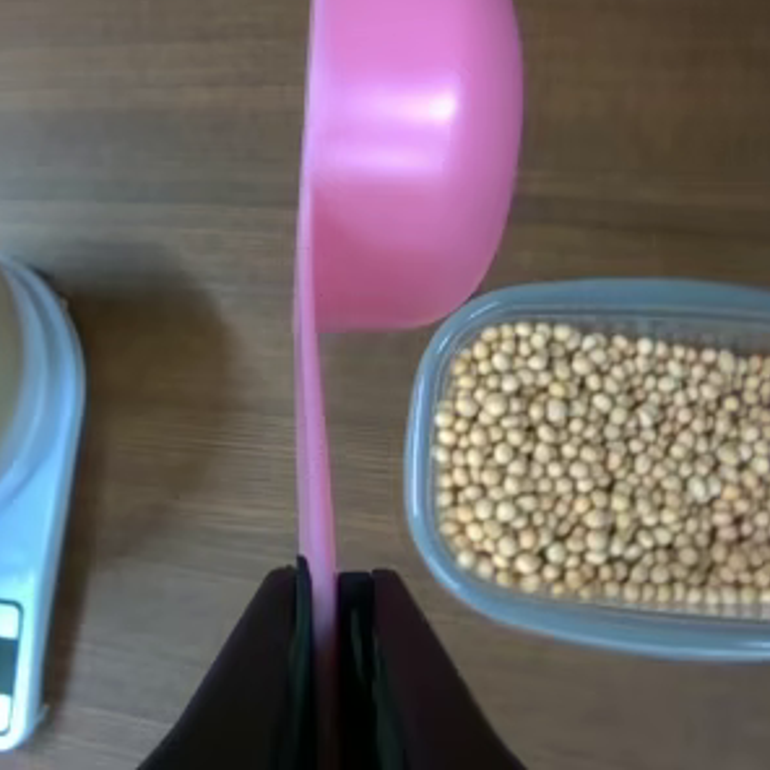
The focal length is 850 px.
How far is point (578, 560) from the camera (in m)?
0.28
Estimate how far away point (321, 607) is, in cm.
8.4
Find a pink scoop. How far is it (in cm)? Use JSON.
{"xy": [412, 71], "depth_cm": 11.6}
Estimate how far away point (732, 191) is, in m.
0.37
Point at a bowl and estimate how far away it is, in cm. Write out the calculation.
Position in the image: (667, 310)
Opposite edges: (664, 279), (664, 656)
Apparent size = 656 - 279 = 377 px
Real size ~ 12.3 cm
Distance from the camera = focal length * real size / apparent size = 850 * 12.3 / 377 = 27.7 cm
